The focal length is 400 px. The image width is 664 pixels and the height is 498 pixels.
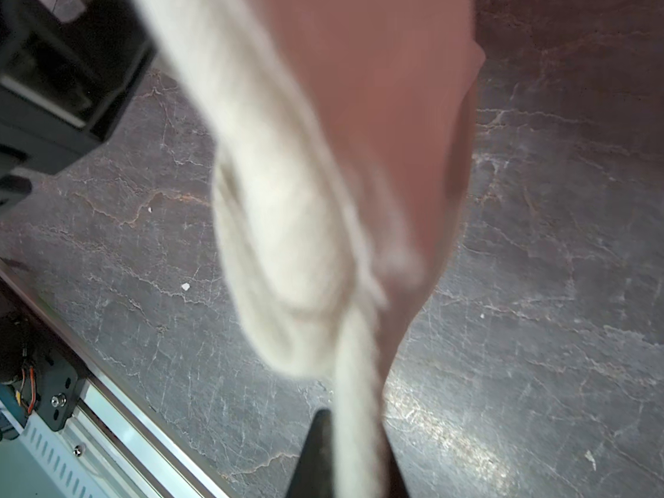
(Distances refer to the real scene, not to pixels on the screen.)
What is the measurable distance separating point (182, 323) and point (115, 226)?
12.2 centimetres

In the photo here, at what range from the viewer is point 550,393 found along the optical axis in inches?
10.16

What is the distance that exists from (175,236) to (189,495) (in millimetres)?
214

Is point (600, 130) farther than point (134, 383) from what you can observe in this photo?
No

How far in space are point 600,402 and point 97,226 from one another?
17.84 inches

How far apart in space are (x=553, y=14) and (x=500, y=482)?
0.29 m

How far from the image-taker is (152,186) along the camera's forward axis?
0.39 m

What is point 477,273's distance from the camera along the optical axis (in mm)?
272

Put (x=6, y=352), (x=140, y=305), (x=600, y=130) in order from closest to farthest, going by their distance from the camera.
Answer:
1. (x=600, y=130)
2. (x=140, y=305)
3. (x=6, y=352)

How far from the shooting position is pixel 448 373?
0.28m

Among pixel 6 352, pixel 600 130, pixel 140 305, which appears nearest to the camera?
pixel 600 130

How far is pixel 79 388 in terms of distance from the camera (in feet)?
1.38

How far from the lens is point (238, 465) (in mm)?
354

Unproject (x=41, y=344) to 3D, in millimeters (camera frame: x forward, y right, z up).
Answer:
(435, -305, -91)

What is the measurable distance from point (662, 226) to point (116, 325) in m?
0.45

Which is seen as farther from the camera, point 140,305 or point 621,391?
point 140,305

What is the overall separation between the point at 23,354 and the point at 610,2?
0.59 meters

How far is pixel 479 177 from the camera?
0.879ft

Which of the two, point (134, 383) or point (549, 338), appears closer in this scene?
point (549, 338)

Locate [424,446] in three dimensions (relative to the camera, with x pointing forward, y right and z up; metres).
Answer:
(0.292, 0.066, -0.128)

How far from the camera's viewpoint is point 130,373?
40.0 centimetres

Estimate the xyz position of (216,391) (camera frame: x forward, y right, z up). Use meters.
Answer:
(0.361, -0.100, -0.114)

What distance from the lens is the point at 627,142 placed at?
0.763 feet
